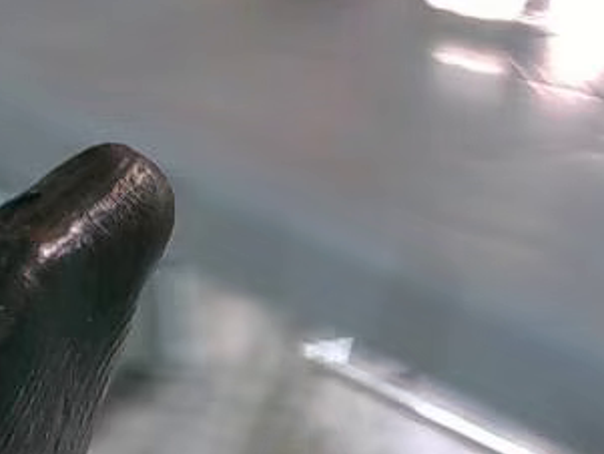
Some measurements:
farther from viewpoint the surface at (306,195) vs the surface at (486,67):
The surface at (486,67).
the surface at (73,107) vs the surface at (504,29) nearer camera:
The surface at (73,107).
viewer distance to the surface at (514,95):
38 cm.
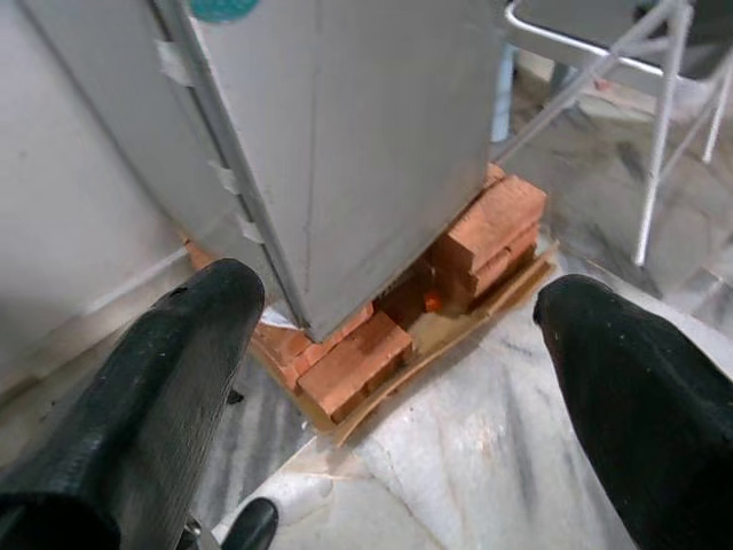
farther from viewpoint the surface at (407,525) vs the surface at (425,285):
The surface at (425,285).
the surface at (332,300) vs the surface at (346,61) nearer camera:
The surface at (346,61).
viewer distance to the surface at (481,207):
85 cm.
